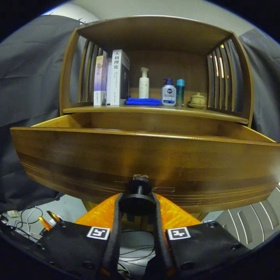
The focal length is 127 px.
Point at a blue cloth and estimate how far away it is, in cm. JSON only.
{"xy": [143, 101], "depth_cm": 44.2}
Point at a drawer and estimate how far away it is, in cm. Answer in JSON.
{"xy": [153, 163], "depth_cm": 13.9}
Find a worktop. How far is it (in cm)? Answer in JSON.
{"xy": [156, 111], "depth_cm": 28.3}
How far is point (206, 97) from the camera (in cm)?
52.8
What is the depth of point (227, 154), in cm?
12.6
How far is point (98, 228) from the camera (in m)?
0.067
